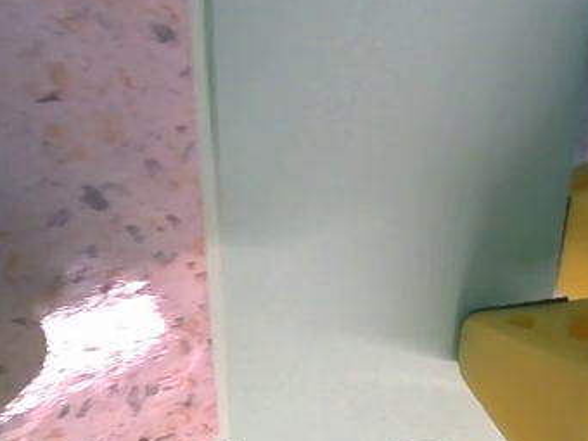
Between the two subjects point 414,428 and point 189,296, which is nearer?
point 189,296

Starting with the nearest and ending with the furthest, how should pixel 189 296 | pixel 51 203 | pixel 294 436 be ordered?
1. pixel 51 203
2. pixel 189 296
3. pixel 294 436

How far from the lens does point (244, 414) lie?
0.133 metres

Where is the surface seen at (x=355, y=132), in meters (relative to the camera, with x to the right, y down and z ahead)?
(0.011, -0.016, 0.123)

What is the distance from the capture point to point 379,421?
147 millimetres

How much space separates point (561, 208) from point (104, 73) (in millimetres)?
104

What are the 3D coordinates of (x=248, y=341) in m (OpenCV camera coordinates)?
(-0.009, 0.023, 0.128)

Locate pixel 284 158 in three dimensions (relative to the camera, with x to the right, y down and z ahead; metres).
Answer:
(-0.002, -0.011, 0.119)

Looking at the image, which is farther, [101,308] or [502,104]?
[502,104]

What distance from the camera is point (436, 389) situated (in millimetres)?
150

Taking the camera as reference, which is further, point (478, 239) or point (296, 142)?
point (478, 239)

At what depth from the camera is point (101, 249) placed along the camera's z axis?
0.336 feet

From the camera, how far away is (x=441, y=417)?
0.504 ft

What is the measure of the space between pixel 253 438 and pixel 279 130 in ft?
0.205

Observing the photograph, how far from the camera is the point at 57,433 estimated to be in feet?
0.344

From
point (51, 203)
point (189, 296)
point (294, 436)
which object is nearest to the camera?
point (51, 203)

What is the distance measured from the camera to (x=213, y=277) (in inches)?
4.72

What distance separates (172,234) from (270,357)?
0.035m

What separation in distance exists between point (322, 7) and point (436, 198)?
44 mm

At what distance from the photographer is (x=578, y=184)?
0.613ft

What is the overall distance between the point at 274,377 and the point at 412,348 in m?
0.032

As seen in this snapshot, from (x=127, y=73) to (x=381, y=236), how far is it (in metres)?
0.058

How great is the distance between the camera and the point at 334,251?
0.129 metres
